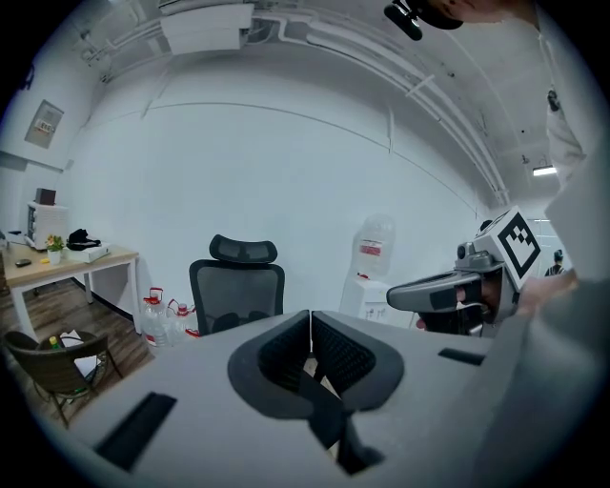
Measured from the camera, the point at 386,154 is 47.0 in away.
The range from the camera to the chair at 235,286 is 27.5 in.
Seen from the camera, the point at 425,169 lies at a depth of 52.5 in.
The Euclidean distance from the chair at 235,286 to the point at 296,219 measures 23.9 in.
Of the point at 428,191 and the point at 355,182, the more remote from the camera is the point at 428,191.
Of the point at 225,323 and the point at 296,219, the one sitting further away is the point at 296,219.
